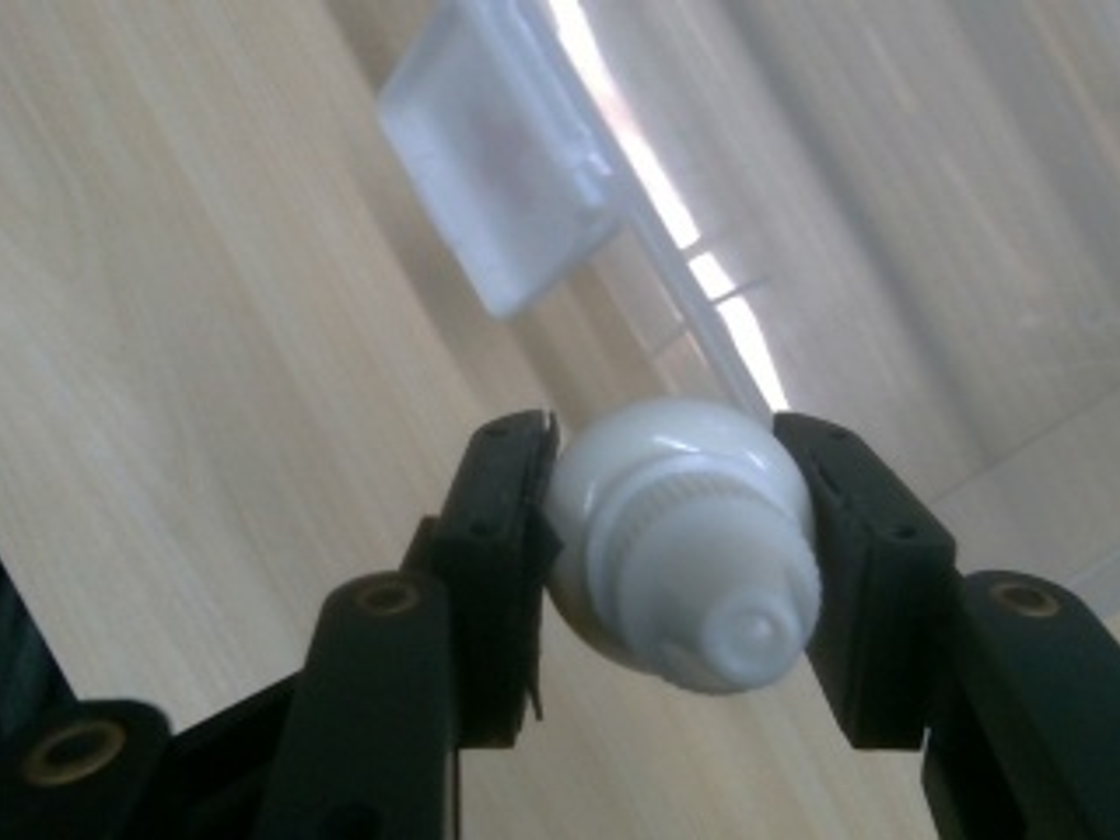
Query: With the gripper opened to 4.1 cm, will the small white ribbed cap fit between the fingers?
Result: Yes.
